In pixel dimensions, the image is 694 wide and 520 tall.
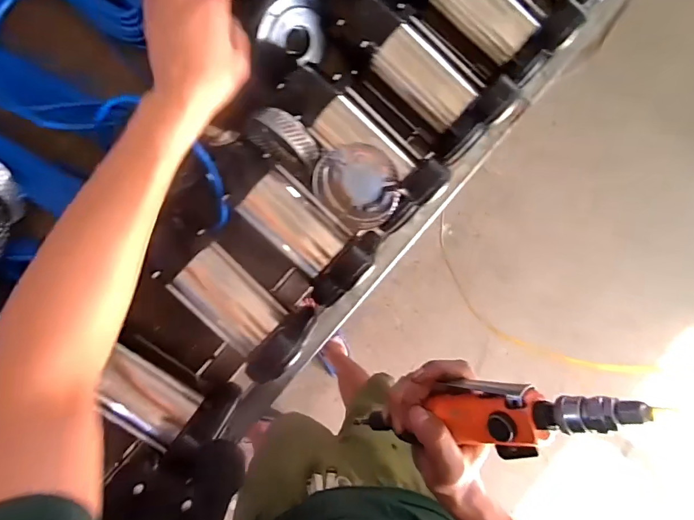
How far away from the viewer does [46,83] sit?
0.54 metres

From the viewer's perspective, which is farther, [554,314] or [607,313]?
[607,313]

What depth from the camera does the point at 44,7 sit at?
0.55 meters

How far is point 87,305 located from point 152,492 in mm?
216

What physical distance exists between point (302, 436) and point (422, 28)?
746 mm

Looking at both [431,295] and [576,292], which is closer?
[431,295]

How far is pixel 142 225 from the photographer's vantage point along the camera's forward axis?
0.35 meters

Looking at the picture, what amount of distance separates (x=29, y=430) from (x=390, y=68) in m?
0.53

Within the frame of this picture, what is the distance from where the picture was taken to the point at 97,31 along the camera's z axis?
1.849ft

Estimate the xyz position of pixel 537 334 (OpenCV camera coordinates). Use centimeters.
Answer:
(66.0, 25.8, 146.0)

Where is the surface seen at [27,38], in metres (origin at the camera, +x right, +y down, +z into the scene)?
(-0.408, -0.283, 0.544)

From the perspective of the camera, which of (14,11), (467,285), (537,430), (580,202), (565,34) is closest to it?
(537,430)

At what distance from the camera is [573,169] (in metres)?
1.56

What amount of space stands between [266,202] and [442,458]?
35.9cm

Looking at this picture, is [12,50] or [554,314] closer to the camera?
[12,50]

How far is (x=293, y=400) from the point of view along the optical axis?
1450mm

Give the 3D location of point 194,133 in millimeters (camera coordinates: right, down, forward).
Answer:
(-137, -114, 381)

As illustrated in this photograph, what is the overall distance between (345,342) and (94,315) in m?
1.22

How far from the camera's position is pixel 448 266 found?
141.1cm

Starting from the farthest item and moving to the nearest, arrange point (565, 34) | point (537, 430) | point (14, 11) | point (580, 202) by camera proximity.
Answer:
point (580, 202) > point (14, 11) > point (565, 34) > point (537, 430)

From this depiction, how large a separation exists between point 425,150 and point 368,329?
95.7 centimetres

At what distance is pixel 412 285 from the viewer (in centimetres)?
147.9

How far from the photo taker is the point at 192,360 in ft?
2.01
